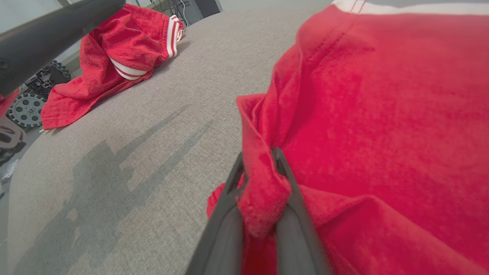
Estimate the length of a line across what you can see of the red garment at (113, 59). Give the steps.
True size ~ 23.5 cm
Opposite edges: (41, 115), (168, 17)
Apparent size = sqrt((168 - 41)**2 + (115 - 17)**2) = 160 px
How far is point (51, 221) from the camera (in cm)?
21.4
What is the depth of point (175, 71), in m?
0.316
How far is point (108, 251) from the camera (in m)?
0.162
